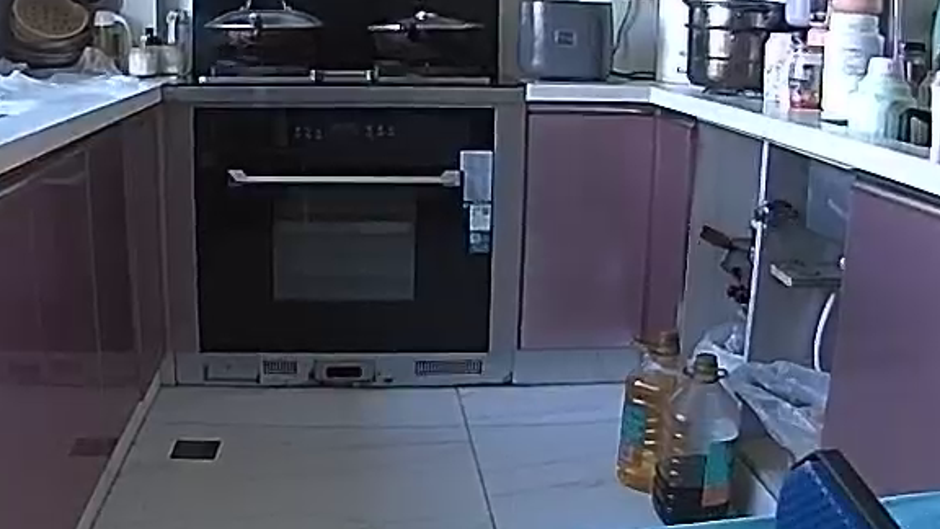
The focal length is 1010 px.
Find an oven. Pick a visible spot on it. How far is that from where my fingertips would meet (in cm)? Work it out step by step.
Where the fingertips would meet: pixel (370, 446), depth ~ 13.1 cm
Oven: pixel (346, 237), depth ~ 255.9 cm
Forward = object depth - fingertip depth = 255.9 - 13.1 = 242.8 cm
Right of the fingertips ~ -6.4 cm
Down from the fingertips ~ 10.2 cm
Total distance = sqrt(forward**2 + right**2 + down**2) = sqrt(242.8**2 + (-6.4)**2 + 10.2**2) = 243.1 cm
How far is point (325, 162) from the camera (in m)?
2.52
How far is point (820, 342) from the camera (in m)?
1.74
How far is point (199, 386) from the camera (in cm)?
259.5
